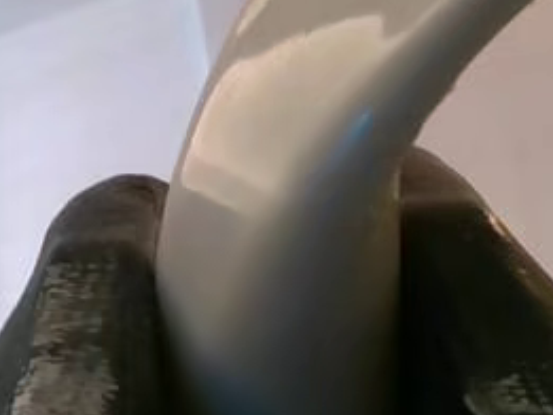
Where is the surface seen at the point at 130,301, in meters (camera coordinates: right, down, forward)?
(-0.011, 0.007, 0.065)

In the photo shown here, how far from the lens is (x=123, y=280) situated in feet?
0.216

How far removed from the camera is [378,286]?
64mm

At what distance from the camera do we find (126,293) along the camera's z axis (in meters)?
0.065

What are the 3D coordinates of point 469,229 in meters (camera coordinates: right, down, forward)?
(0.015, 0.002, 0.069)

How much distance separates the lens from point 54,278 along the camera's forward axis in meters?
0.065

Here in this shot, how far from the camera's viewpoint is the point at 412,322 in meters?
0.066

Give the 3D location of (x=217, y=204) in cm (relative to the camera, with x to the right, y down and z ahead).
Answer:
(-0.5, 0.0, 6.4)

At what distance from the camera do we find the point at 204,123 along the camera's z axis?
0.067 meters

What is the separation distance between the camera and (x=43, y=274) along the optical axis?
0.066 m

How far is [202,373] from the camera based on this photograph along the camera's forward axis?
0.213 ft

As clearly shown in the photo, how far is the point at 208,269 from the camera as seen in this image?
0.210 feet
